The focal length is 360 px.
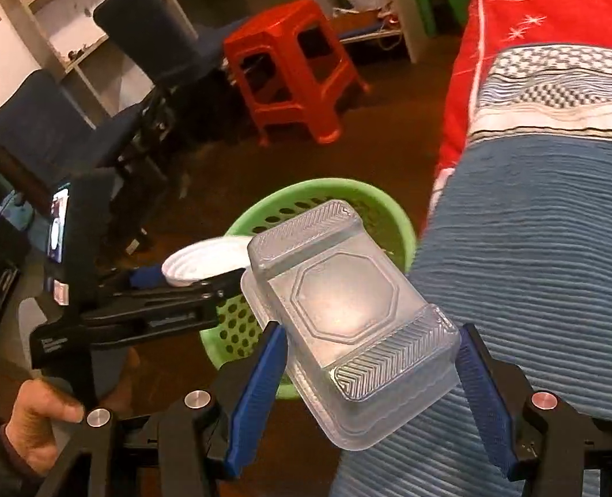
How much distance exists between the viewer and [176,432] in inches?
2.60

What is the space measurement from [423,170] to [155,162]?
127.1 cm

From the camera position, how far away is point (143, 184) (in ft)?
5.412

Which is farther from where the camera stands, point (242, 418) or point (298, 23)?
point (298, 23)

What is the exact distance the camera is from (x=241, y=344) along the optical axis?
43.3cm

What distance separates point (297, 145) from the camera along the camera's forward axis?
4.176 feet

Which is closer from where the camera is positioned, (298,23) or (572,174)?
(572,174)

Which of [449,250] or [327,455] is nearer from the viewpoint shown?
[449,250]

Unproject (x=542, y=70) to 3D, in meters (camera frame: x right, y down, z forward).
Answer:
(0.230, -0.182, 0.265)

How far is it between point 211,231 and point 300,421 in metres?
0.729

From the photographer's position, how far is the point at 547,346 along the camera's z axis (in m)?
0.139

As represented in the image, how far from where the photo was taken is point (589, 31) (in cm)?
26.4

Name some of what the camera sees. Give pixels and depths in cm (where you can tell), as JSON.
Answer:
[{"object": "clear plastic food container", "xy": [351, 311]}, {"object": "basket", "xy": [397, 219], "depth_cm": 35.9}]

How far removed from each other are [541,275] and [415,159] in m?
0.883

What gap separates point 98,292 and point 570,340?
0.252 m

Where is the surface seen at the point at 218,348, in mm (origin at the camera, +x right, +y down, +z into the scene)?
(-101, 111, 379)

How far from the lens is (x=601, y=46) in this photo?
9.26 inches

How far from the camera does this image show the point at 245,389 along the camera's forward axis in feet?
0.275
